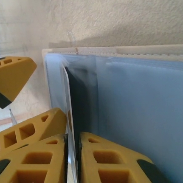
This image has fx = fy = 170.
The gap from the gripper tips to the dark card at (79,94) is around 2.7 centimeters.
